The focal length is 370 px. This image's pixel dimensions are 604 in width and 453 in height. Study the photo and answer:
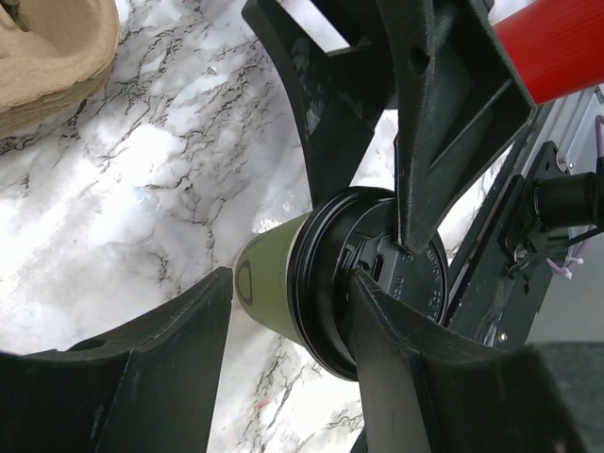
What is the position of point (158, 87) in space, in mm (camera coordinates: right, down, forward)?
(-93, -92, 234)

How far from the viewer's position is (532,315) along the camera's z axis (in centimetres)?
44.6

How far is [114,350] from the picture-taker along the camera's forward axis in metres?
0.070

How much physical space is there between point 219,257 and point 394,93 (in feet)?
0.487

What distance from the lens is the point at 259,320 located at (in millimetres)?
226

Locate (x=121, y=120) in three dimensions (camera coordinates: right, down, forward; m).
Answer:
(-0.110, -0.067, 0.221)

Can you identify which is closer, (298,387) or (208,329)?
(208,329)

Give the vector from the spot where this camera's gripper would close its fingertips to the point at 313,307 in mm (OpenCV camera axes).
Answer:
(10, 14, 9)

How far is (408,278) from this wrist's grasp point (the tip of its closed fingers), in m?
0.058

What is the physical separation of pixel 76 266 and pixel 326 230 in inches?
5.61

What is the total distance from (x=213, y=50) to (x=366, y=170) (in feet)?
0.506

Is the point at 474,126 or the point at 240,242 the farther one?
the point at 240,242

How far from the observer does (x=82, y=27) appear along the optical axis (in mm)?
159

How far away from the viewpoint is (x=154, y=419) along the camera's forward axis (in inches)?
2.78

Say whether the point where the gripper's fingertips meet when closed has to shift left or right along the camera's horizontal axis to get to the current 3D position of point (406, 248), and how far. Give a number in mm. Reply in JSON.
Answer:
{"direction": "right", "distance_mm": 52}

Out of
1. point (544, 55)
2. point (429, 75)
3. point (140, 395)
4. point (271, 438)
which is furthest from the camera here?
point (544, 55)

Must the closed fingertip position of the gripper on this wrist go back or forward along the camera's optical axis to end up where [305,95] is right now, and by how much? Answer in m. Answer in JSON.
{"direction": "forward", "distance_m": 0.047}

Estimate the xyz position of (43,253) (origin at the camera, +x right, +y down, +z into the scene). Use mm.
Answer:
(-139, 12, 195)

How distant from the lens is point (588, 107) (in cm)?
59.4

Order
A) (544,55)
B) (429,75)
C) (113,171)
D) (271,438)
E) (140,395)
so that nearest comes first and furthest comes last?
(140,395)
(429,75)
(113,171)
(271,438)
(544,55)

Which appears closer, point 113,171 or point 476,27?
point 476,27

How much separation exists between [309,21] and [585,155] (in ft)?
1.687

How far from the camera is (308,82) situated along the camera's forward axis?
195 millimetres

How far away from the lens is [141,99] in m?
0.228

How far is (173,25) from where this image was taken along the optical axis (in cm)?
24.3

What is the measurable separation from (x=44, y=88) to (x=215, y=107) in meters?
0.122

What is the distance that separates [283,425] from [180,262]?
13.6 centimetres
